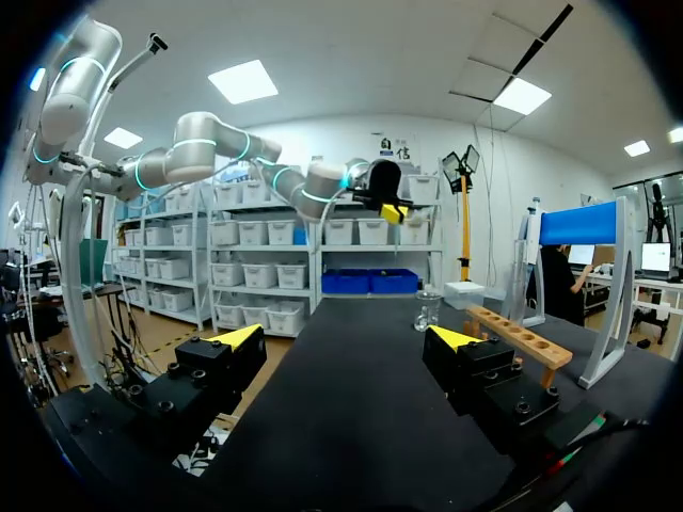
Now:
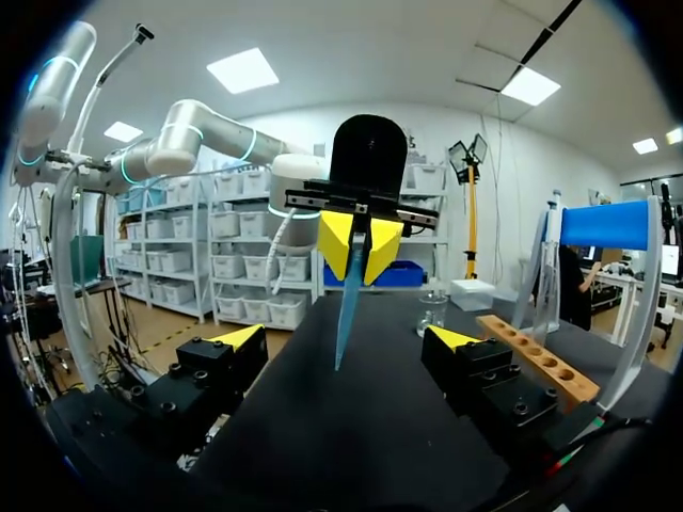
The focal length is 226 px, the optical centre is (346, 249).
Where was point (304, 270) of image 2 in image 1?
[302, 278]
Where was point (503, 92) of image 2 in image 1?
[495, 102]
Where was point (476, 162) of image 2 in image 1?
[468, 172]
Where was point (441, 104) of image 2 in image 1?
[435, 115]
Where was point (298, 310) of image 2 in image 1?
[296, 317]
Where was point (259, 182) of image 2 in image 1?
[258, 192]
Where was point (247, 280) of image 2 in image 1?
[245, 287]
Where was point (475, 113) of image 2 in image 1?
[468, 124]
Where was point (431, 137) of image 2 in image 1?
[425, 148]
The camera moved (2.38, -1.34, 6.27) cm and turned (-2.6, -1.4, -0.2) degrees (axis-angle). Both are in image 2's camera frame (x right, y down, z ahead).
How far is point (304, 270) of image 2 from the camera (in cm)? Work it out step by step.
Match in image 1: (302, 278)
Lens distortion: small
Without the rotation = (302, 278) rotated by (2.6, 1.4, 0.2) degrees = (308, 267)
Shift in x = 308 − 304 = 4 px, too small to triangulate
Depth ≈ 203.6 cm
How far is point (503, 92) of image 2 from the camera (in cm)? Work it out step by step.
Match in image 1: (495, 102)
Lens distortion: too large to triangulate
Depth ≈ 160.4 cm
